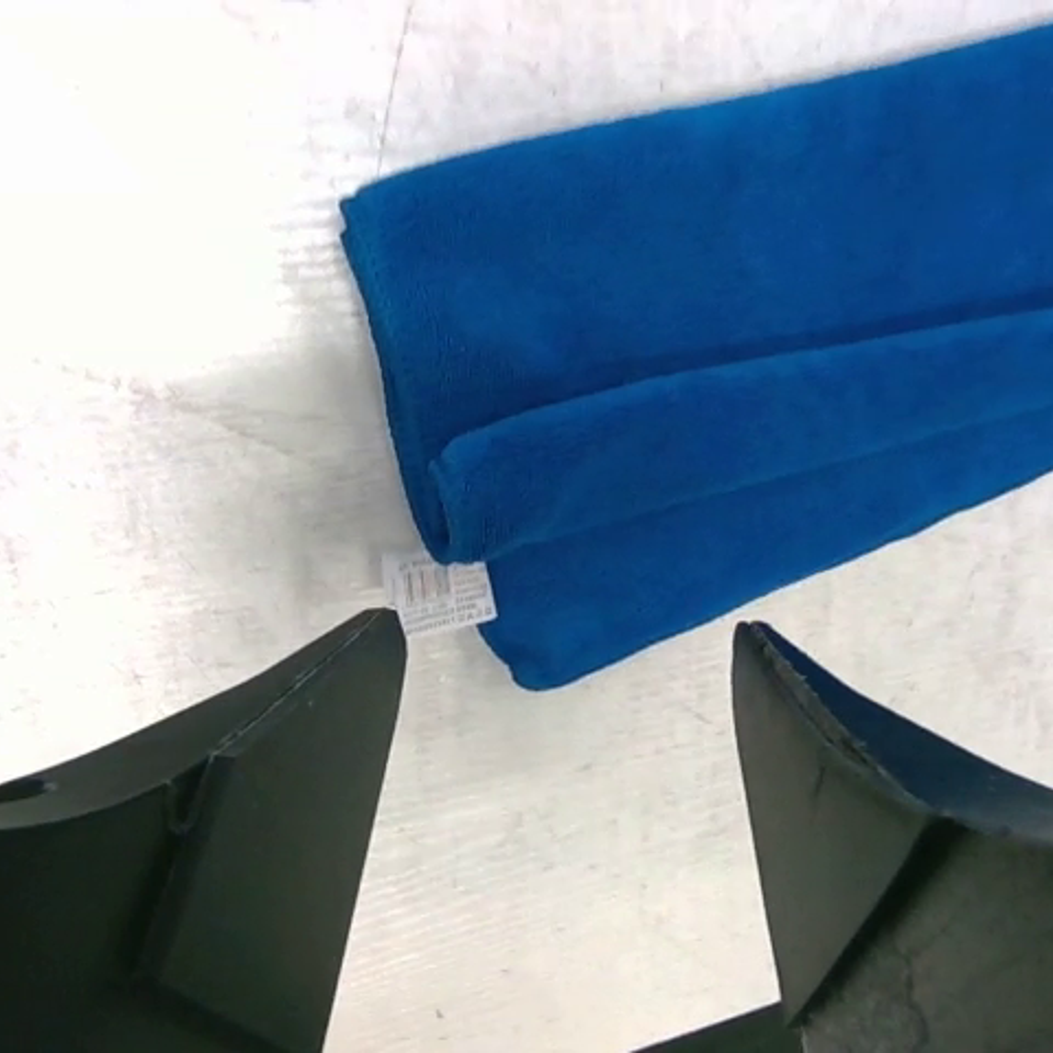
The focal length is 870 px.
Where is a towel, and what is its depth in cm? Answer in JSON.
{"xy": [707, 349], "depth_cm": 25.6}
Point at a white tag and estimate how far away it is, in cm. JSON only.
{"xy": [437, 597], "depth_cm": 25.2}
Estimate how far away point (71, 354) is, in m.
0.208
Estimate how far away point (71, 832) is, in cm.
5.8
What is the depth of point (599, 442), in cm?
22.9
